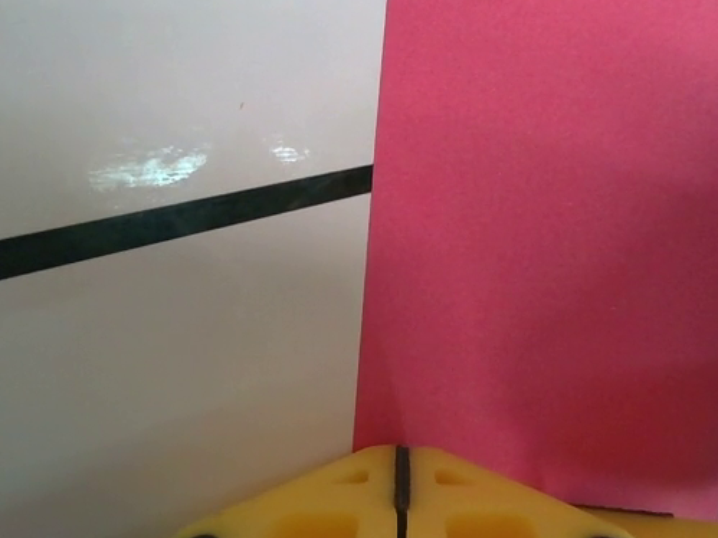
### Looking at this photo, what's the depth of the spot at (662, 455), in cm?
The z-distance from the camera to the spot at (662, 455) is 12.1 centimeters.

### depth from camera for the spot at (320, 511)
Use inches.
Relative to the camera, the spot at (320, 511) sits at a depth of 2.8 inches.

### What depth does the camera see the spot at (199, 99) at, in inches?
The depth of the spot at (199, 99) is 2.7 inches.

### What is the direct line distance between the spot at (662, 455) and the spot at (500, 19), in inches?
The distance separating the spot at (662, 455) and the spot at (500, 19) is roughly 3.9 inches.

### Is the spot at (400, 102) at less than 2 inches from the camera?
no

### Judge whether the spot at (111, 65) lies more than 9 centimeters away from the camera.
no

